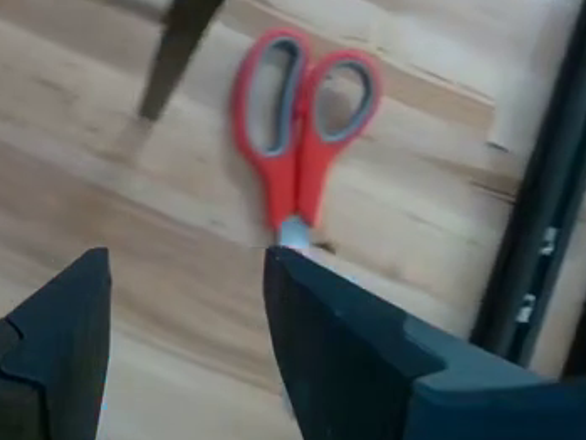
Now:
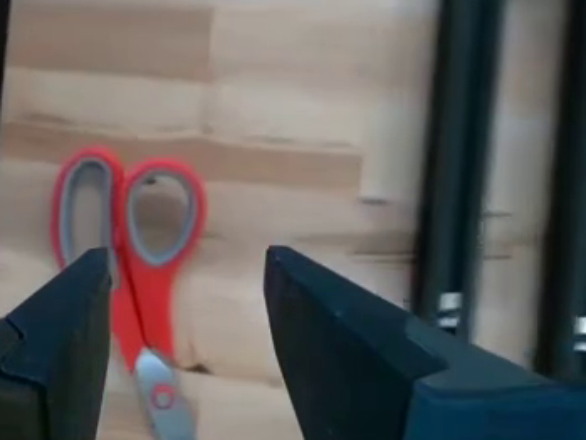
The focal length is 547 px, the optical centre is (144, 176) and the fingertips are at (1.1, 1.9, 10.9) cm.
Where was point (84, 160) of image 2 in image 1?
[282, 38]
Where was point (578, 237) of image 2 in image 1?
out of view
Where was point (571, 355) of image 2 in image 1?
out of view
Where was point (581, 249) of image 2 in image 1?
out of view
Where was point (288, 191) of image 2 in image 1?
[434, 118]
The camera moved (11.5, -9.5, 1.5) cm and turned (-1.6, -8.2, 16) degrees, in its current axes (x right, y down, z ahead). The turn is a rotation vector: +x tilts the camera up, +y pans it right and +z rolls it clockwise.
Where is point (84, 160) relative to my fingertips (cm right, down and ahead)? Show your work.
In image 1: (282, 38)
Lens distortion: small
Without the rotation = (282, 38) rotated by (1.6, 8.2, -16) degrees = (321, -30)
Shift in x = 321 − 84 = 237 px
Pixels from centre = 321 − 144 = 177 px
Depth = (focal length × move right − pixels from centre × move ahead) / shift = (547 × 11.5 − 177 × 1.5) / 237 = (6290.5 − 265.5) / 237 = 6025 / 237 = 25.4 cm
Right of the camera = (x − centre x) × depth / focal length = (84 − 144) × 25.4 / 547 = -2.8 cm
Down from the camera = (y − centre y) × depth / focal length = (160 − 176) × 25.4 / 547 = -0.7 cm
Offset = (right, down, depth) − fingertips = (-2.8, -0.7, 25.4) − (1.1, 1.9, 10.9) = (-3.9, -2.6, 14.5) cm
Is that point where the fingertips would close? no
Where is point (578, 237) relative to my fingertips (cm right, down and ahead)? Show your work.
In image 1: out of view, so can't triangulate
Depth by eye ≈ 23.5 cm
Right of the camera ≈ 18.9 cm
Down from the camera ≈ 2.7 cm
Offset = (right, down, depth) − fingertips = (18.9, 2.7, 23.5) − (1.1, 1.9, 10.9) = (17.8, 0.8, 12.6) cm
Is that point where the fingertips would close? no
